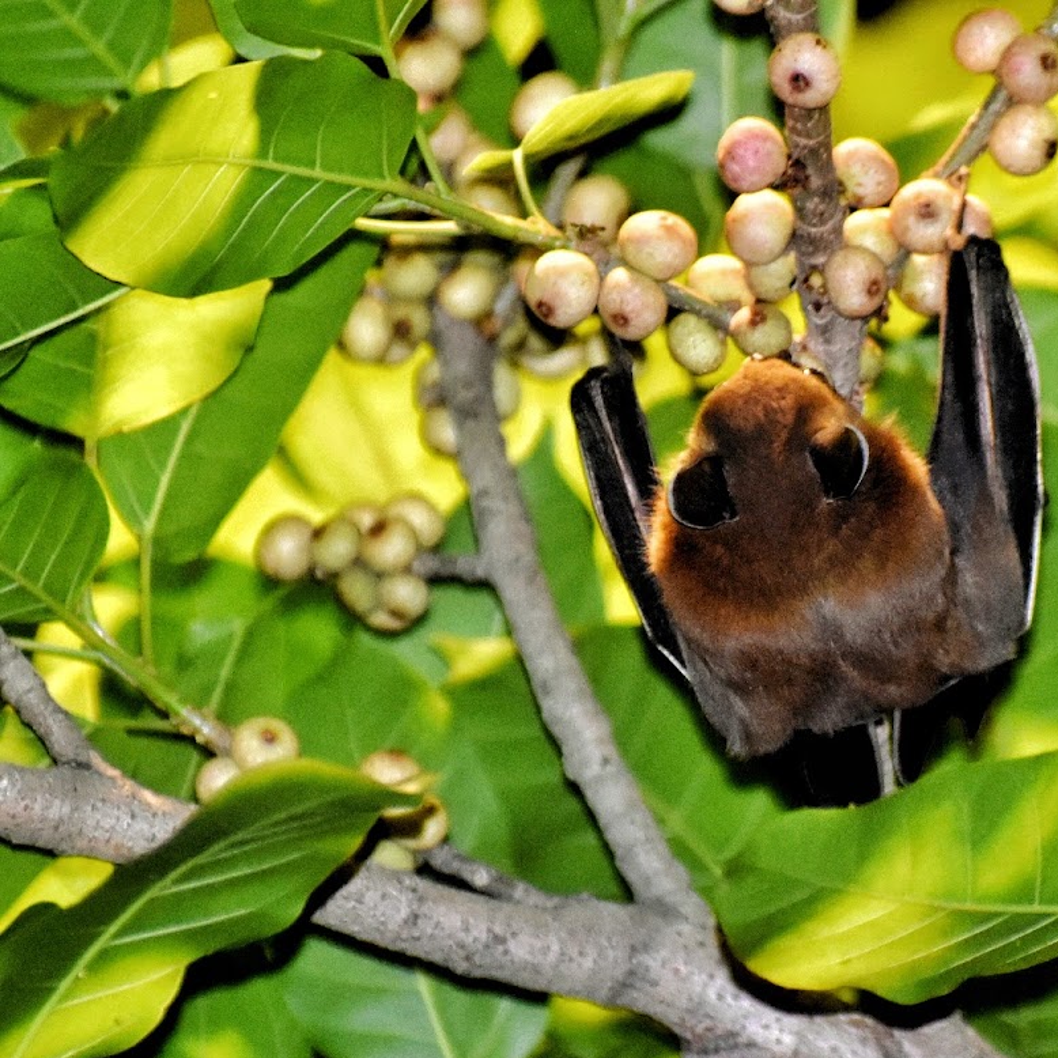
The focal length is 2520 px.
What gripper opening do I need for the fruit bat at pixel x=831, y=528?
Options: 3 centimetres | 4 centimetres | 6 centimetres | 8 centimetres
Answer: 8 centimetres
